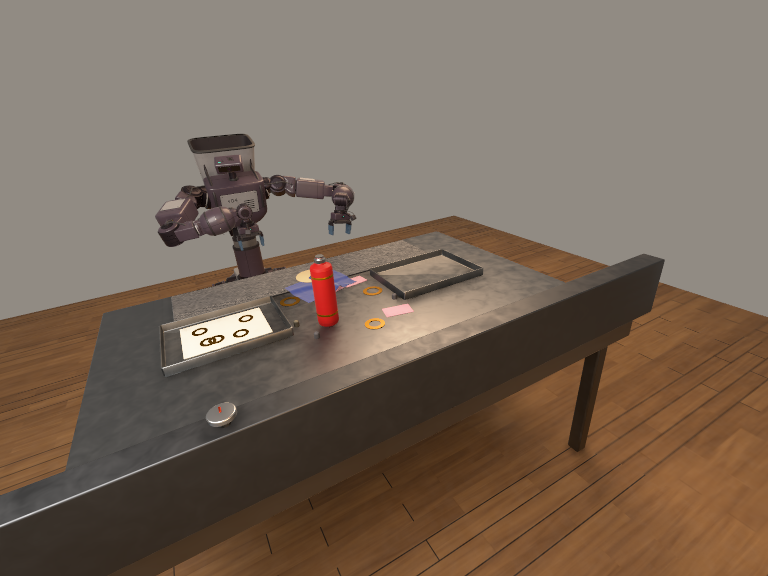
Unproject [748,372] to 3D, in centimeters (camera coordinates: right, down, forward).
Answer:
(215.7, 50.0, 228.8)

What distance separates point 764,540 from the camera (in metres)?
1.459

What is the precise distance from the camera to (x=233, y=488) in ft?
2.713

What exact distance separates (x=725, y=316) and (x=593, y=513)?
86.00 inches

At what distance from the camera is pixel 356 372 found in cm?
92.7

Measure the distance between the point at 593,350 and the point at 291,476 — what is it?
1176 millimetres

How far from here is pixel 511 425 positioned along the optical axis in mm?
2039

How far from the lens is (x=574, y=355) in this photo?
1410 mm

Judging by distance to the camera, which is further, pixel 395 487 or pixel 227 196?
pixel 227 196

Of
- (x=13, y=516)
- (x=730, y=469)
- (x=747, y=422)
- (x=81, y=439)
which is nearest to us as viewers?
(x=13, y=516)

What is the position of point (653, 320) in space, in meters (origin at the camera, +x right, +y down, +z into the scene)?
(1.987, 0.240, 2.850)

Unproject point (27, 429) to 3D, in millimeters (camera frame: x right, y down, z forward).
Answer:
(-2066, 820, 2241)

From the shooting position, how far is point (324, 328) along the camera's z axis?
154.2cm

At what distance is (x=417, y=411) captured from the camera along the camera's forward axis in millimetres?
1031

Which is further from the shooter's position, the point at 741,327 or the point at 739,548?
the point at 741,327

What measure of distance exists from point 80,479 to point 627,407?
235.9 cm

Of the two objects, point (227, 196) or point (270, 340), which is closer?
point (270, 340)

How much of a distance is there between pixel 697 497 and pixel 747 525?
0.161 metres

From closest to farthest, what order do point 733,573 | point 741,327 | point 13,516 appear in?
point 13,516
point 733,573
point 741,327

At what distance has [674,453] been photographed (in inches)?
71.80

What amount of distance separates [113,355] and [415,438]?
46.39 inches

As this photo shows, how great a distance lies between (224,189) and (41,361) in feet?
7.012

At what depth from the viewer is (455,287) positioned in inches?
70.77
